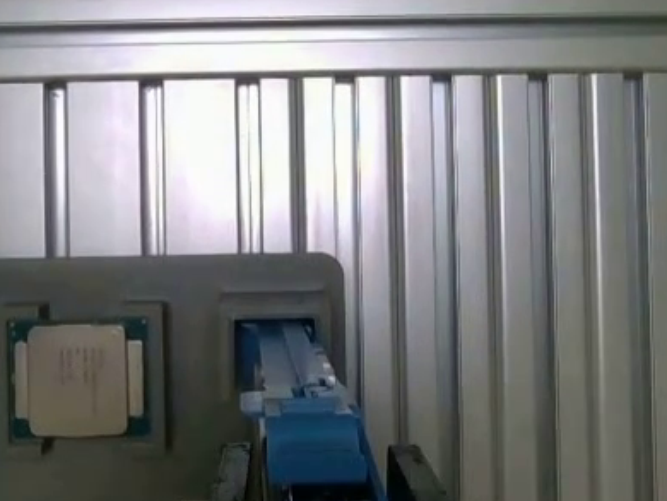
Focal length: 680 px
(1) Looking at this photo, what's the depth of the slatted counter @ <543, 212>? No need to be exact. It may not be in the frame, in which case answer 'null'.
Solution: Around 0.29 m
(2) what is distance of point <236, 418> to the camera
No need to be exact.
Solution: Around 0.26 m
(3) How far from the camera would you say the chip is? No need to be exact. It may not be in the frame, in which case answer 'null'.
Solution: Around 0.24 m
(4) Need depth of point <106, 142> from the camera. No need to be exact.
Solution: Around 0.26 m
